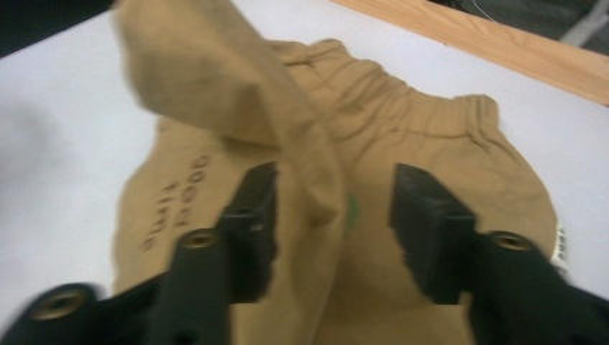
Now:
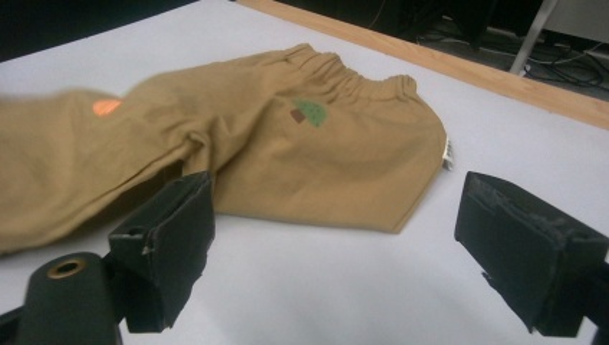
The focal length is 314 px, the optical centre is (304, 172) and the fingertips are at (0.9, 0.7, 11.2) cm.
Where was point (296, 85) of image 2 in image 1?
[321, 114]
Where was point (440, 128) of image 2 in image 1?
[544, 204]
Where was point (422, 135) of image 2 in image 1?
[516, 217]
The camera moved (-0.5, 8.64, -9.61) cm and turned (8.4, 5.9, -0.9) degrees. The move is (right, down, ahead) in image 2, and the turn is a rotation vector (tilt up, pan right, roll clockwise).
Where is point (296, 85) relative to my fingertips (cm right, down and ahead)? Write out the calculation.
Same point in image 1: (321, 114)
Lens distortion: small
With the camera's turn undone = (321, 114) rotated by (-8.4, -5.9, 0.9) degrees = (289, 161)
Disparity in y = 161 - 85 = 76 px
Pixels from centre = 161 - 172 = -11 px
Depth = (focal length * move down - pixels from centre * move ahead) / disparity = (314 * 8.64 - (-11) * (-9.61)) / 76 = (2712.96 - 105.71) / 76 = 2607.25 / 76 = 34.3 cm
Right of the camera = (x - centre x) * depth / focal length = (296 - 304) * 34.3 / 314 = -0.9 cm
Down from the camera = (y - centre y) * depth / focal length = (85 - 172) * 34.3 / 314 = -9.5 cm
From the fingertips = (right, down, depth) - fingertips = (-0.9, -9.5, 34.3) - (0.9, 0.7, 11.2) = (-1.8, -10.2, 23.1) cm
Between the fingers? no
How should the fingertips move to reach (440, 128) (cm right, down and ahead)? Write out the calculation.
Same point in image 1: (544, 204)
Lens distortion: small
With the camera's turn undone = (544, 204) rotated by (-8.4, -5.9, 0.9) degrees = (501, 251)
Disparity in y = 251 - 128 = 123 px
Pixels from centre = 251 - 172 = 79 px
Depth = (focal length * move down - pixels from centre * move ahead) / disparity = (314 * 8.64 - 79 * (-9.61)) / 123 = (2712.96 - (-759.19)) / 123 = 3472.15 / 123 = 28.2 cm
Right of the camera = (x - centre x) * depth / focal length = (440 - 304) * 28.2 / 314 = 12.2 cm
Down from the camera = (y - centre y) * depth / focal length = (128 - 172) * 28.2 / 314 = -4.0 cm
From the fingertips = (right, down, depth) - fingertips = (12.2, -4.0, 28.2) - (0.9, 0.7, 11.2) = (11.3, -4.7, 17.0) cm
Between the fingers? no
